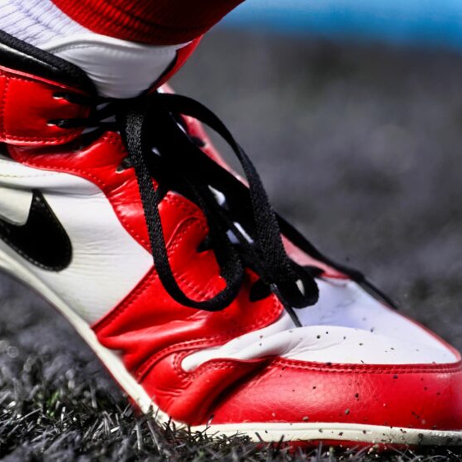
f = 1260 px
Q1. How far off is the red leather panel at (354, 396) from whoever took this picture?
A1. Depth: 452 millimeters.

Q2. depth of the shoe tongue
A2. Maybe 451 millimeters.

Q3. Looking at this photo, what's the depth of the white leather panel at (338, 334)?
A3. 467 millimeters or so.

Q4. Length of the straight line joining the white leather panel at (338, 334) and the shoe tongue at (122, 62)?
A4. ~127 millimeters

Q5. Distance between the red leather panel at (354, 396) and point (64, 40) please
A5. approx 164 millimeters

